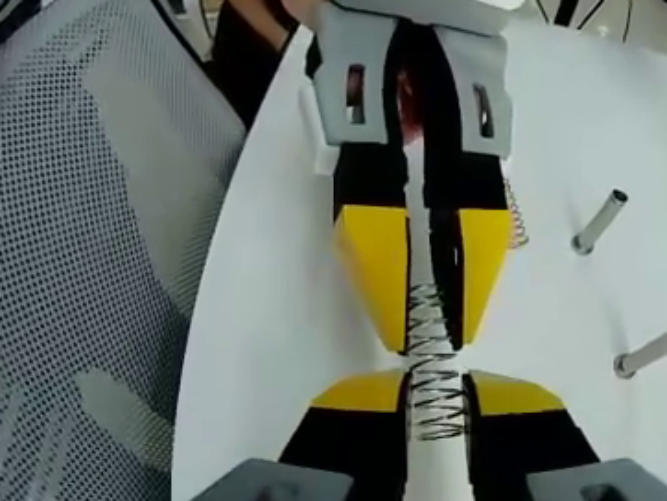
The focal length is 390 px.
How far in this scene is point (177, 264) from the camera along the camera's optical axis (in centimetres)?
25.3

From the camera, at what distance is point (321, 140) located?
0.128 m

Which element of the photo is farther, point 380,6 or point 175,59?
point 175,59

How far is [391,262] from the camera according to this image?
124mm

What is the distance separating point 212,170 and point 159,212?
6.3 cm

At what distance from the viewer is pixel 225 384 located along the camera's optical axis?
0.203m

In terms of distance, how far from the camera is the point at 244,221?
26.4cm

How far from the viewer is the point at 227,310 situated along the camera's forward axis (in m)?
0.228

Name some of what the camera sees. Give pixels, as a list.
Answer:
- mesh office chair (39, 330)

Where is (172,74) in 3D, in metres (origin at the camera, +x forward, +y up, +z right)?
(0.245, 0.120, -0.123)

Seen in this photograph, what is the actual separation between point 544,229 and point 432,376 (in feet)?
0.599

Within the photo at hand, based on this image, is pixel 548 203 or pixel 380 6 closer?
pixel 380 6

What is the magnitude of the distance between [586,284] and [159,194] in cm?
29.3

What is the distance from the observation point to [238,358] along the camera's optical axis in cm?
21.1

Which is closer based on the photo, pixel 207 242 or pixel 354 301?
pixel 354 301

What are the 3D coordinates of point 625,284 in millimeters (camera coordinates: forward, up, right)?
(221, -29, 204)

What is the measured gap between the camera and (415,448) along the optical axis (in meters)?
0.179

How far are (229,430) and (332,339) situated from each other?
0.078m
